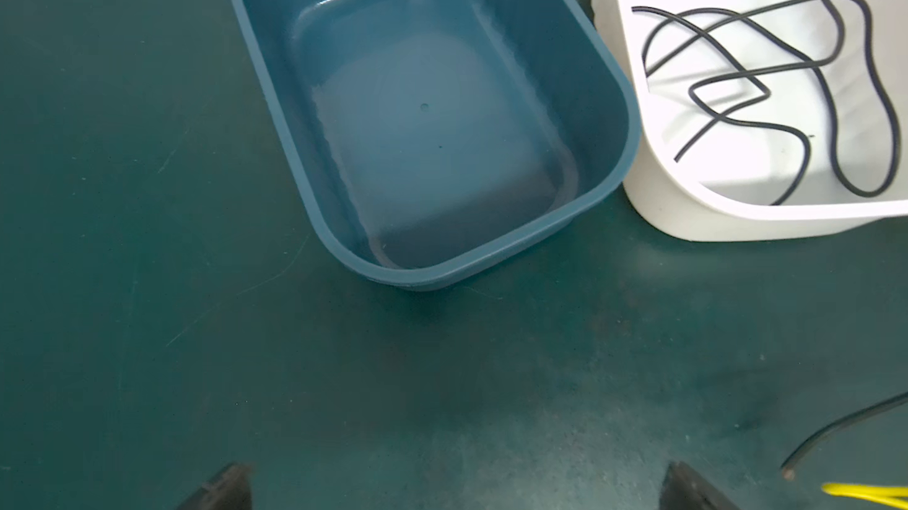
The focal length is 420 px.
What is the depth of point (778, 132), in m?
0.26
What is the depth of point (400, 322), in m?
0.24
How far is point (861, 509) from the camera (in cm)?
20.3
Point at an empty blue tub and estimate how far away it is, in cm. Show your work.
Position in the image: (275, 90)
Endpoints: (275, 126), (580, 7)
Span in pixels = sqrt((580 - 275)^2 + (126 - 7)^2) = 327 px
True span ≈ 16.6 cm
Distance from the camera = focal length * true span / span in pixels = 420 * 16.6 / 327 = 21.3 cm
